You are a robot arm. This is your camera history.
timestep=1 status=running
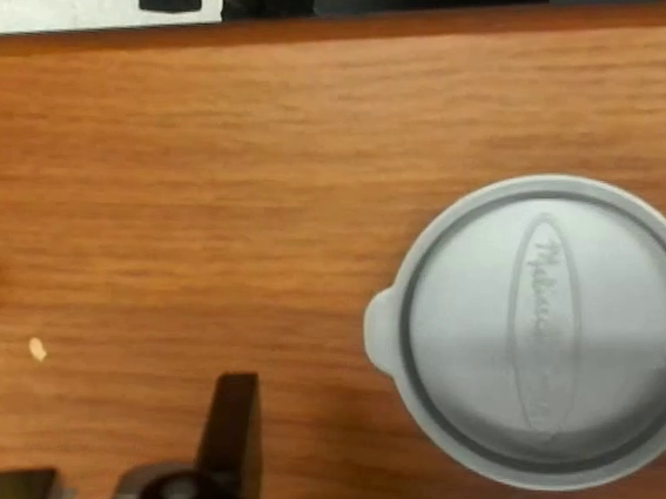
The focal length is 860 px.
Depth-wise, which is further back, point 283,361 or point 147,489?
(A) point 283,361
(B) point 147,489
A
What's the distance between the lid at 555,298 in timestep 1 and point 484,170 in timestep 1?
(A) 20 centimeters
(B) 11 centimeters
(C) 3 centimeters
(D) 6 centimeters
C
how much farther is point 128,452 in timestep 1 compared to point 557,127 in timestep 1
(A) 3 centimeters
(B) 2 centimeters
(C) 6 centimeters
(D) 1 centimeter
A
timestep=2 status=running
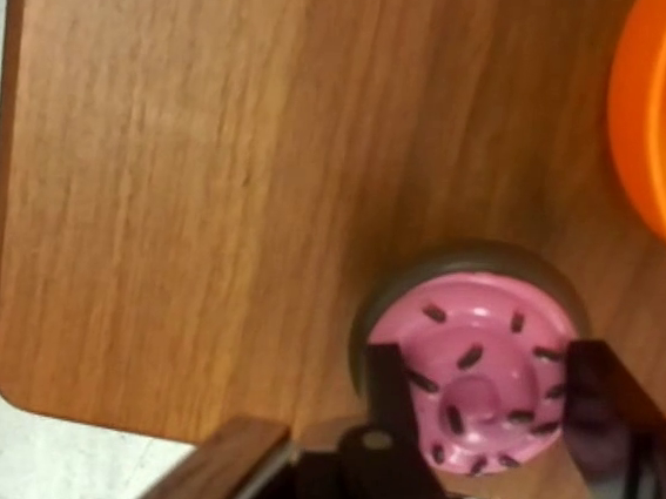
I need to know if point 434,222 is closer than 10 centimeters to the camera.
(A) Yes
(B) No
B
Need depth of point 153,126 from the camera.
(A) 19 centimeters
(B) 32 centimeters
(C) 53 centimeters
A
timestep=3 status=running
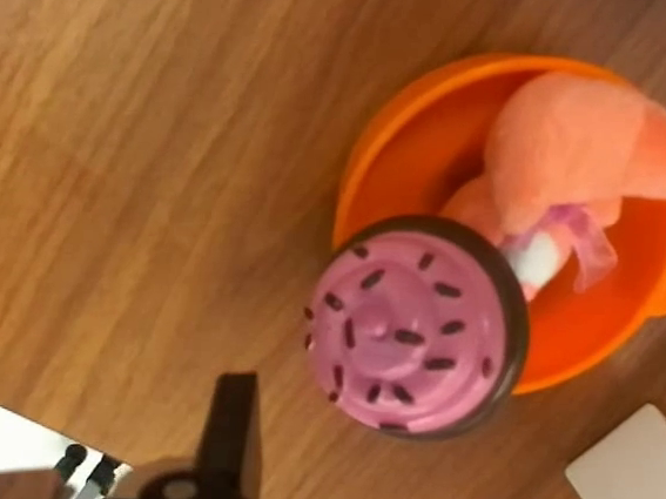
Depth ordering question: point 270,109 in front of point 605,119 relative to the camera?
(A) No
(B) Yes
A
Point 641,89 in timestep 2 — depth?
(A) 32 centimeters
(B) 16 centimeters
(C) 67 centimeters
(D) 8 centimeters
B
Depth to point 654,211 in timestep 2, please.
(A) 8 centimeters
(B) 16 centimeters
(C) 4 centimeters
B
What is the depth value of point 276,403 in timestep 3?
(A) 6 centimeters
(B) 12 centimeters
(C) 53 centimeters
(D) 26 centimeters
D
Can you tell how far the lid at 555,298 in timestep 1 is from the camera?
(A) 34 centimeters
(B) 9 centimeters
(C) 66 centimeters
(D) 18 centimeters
D
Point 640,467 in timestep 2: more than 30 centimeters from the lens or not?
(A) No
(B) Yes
A
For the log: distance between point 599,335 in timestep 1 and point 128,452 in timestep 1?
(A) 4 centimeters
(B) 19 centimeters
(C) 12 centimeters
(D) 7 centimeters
C
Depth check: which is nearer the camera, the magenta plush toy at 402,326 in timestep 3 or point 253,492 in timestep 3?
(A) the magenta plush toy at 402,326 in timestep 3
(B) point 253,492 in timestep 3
B
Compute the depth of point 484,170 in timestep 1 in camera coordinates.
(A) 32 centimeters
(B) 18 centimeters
B
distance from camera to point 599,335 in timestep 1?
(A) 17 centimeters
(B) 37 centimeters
A
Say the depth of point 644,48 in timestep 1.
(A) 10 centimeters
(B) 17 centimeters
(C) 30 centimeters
B
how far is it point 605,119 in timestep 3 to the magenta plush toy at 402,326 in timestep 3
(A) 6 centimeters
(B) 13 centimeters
A
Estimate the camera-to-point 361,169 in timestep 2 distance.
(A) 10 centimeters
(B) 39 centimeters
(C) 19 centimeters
C
